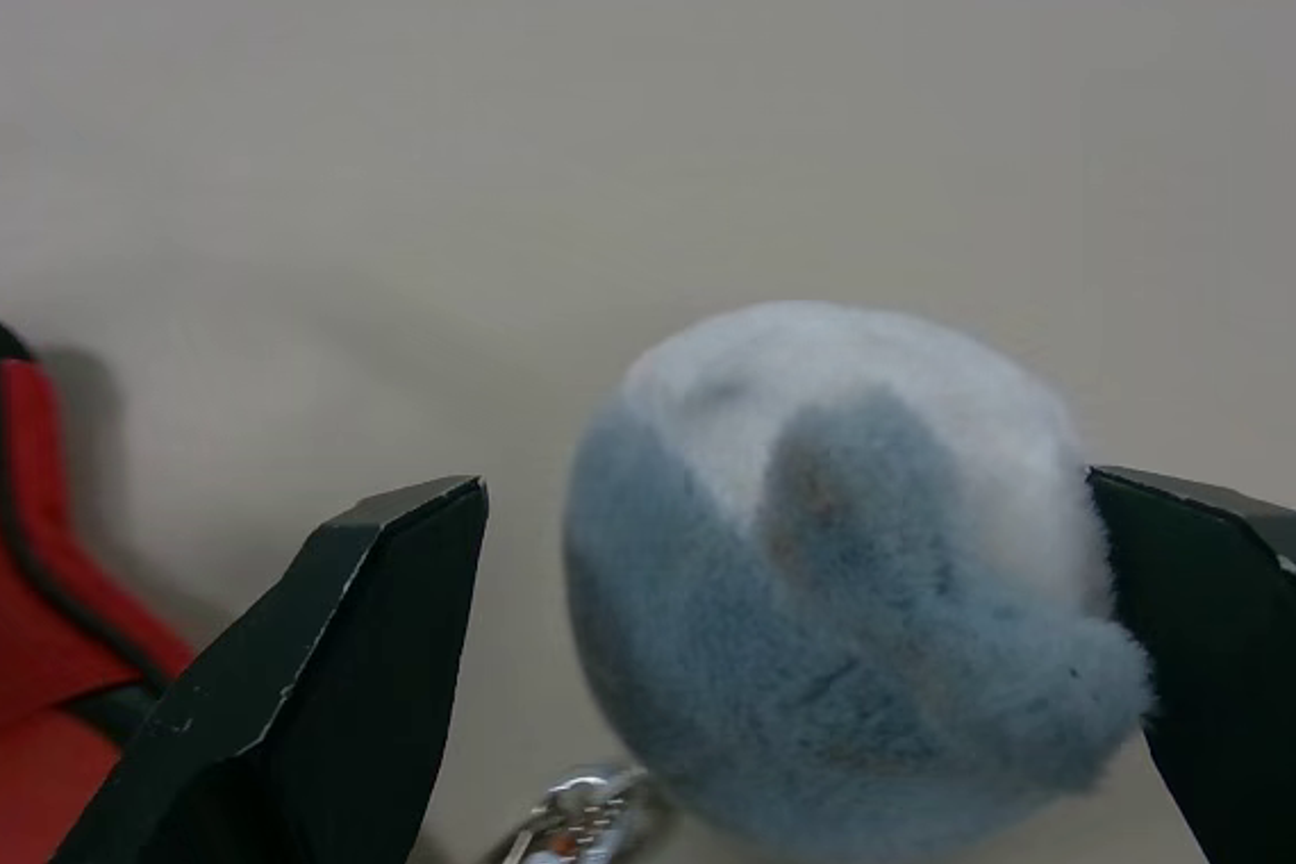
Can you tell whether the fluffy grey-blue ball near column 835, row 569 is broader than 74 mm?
No.
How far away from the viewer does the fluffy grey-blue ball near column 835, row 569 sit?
Around 7.4 cm.
